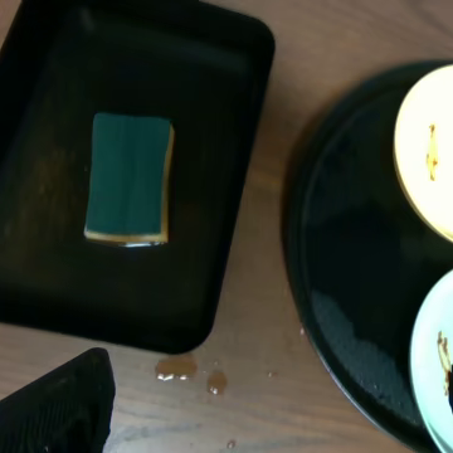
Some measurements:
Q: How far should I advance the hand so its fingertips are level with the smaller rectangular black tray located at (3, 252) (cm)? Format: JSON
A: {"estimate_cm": 18.0}
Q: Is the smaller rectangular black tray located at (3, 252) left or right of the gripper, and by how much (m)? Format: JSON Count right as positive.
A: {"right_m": -0.199}
